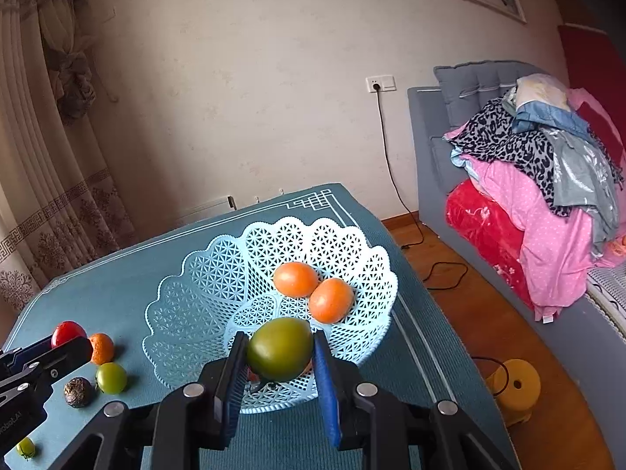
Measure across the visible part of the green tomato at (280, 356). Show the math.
Real size ≈ 2.8 cm
Endpoints: (275, 318), (284, 382)
Apparent size = √((284 - 275)² + (382 - 318)²) = 65 px
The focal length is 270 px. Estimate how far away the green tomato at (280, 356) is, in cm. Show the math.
Distance = focal length × real size / apparent size = 270 × 2.8 / 65 = 11.6 cm
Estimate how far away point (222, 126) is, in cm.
120.7
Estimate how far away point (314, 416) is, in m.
0.176
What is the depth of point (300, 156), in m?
1.342
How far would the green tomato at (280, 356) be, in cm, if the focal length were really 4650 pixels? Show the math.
Distance = focal length × real size / apparent size = 4650 × 2.8 / 65 = 200.3 cm
